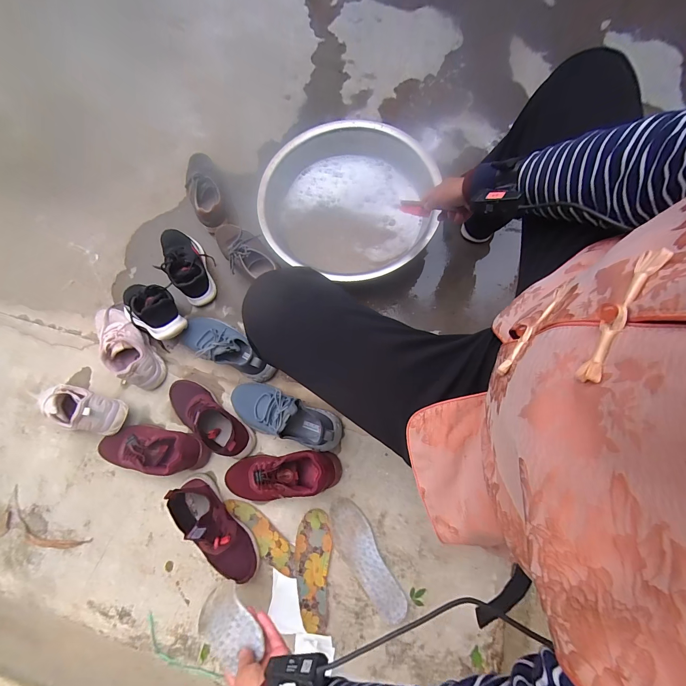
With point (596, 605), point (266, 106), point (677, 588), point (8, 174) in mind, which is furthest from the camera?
point (8, 174)

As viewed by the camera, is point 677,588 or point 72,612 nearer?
point 677,588

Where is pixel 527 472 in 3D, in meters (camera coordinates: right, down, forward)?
(0.105, 0.073, 0.180)

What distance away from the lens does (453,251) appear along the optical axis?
0.877 metres

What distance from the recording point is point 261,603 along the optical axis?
0.668 metres

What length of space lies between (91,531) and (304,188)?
3.310 ft

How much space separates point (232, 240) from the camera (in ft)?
2.883

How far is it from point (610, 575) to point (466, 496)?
0.737 feet

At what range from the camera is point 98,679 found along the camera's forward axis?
596 millimetres

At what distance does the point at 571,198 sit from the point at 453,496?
1.213 ft

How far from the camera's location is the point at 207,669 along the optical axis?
25.47 inches

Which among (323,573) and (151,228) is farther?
(151,228)

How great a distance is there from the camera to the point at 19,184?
1.197m

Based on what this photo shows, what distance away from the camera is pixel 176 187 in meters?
1.026

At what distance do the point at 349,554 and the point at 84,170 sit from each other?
1531 mm

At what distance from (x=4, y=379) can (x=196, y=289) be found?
57.4 cm

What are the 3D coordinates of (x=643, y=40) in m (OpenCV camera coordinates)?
(0.949, -0.954, 1.001)

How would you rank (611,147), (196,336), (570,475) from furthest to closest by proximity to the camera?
1. (196,336)
2. (611,147)
3. (570,475)

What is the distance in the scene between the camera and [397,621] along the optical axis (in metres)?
0.647

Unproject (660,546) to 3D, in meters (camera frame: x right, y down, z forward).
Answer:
(0.126, 0.081, 0.126)

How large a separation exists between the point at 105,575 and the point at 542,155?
114.1cm

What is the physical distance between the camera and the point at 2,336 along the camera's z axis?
2.923 ft

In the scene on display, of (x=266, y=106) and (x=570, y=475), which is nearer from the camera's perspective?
(x=570, y=475)
